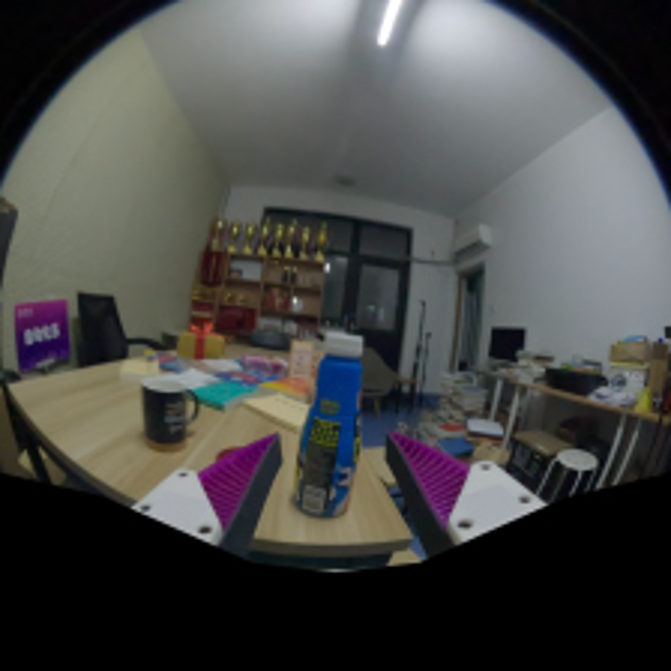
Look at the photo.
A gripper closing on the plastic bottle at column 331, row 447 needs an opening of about 4.3 centimeters.
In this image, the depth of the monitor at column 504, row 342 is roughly 242.3 centimeters.
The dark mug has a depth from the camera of 29.3 centimeters.
